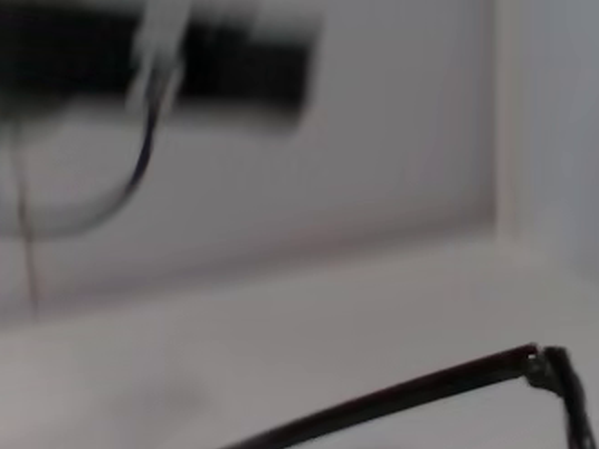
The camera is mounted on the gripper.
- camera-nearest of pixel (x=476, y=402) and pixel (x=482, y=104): pixel (x=476, y=402)
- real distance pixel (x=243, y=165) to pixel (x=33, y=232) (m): 0.164
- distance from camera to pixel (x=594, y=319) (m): 0.783
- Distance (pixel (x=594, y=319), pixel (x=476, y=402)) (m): 0.155
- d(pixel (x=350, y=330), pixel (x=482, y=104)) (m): 0.259
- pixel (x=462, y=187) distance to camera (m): 0.945
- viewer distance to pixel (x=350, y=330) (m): 0.778
